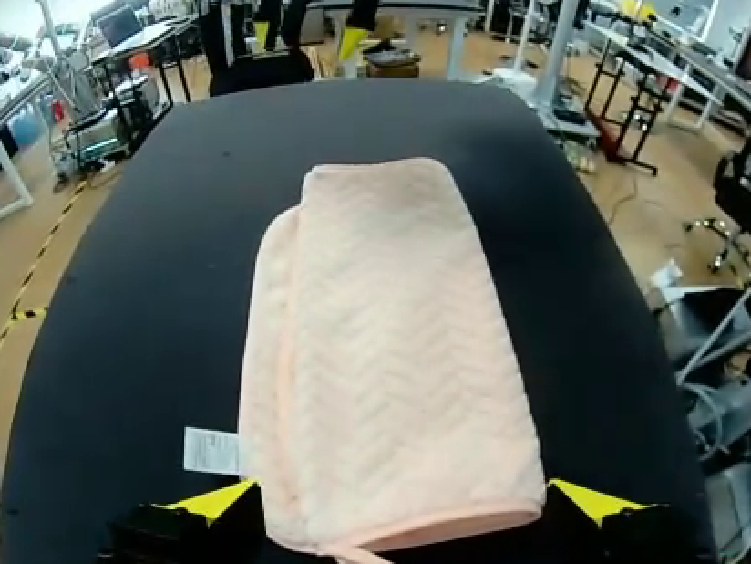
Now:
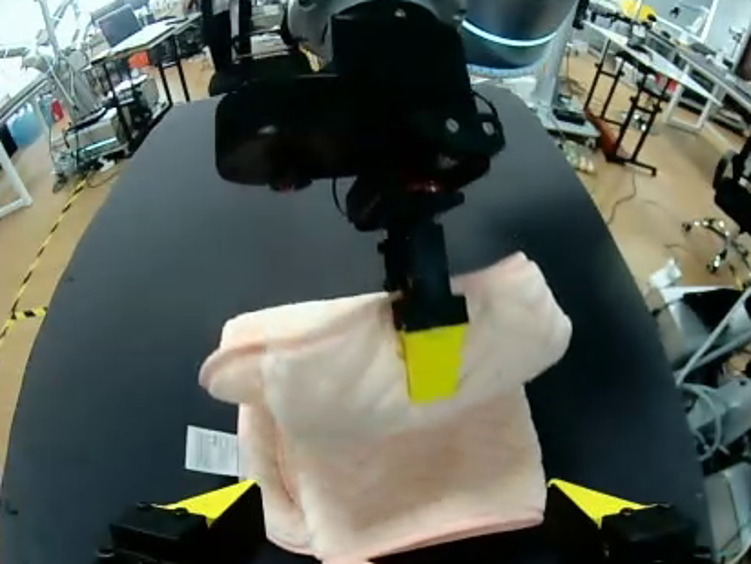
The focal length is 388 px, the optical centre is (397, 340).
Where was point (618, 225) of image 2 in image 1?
[619, 225]
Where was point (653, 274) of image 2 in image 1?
[654, 274]
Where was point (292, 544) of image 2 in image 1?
[293, 542]
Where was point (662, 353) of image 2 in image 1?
[663, 352]
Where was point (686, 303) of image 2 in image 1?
[686, 303]
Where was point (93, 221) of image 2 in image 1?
[94, 222]
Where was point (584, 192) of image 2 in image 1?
[584, 192]
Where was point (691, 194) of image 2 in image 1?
[692, 194]
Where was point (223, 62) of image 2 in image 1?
[218, 63]
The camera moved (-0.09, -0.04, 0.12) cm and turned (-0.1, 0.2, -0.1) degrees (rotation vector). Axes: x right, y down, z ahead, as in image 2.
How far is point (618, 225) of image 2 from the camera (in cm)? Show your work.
Same point in image 1: (619, 225)
Lens distortion: too large to triangulate
Estimated depth ~ 155.4 cm
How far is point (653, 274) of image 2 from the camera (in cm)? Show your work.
Same point in image 1: (654, 274)
Lens distortion: too large to triangulate
Estimated depth ~ 140.8 cm
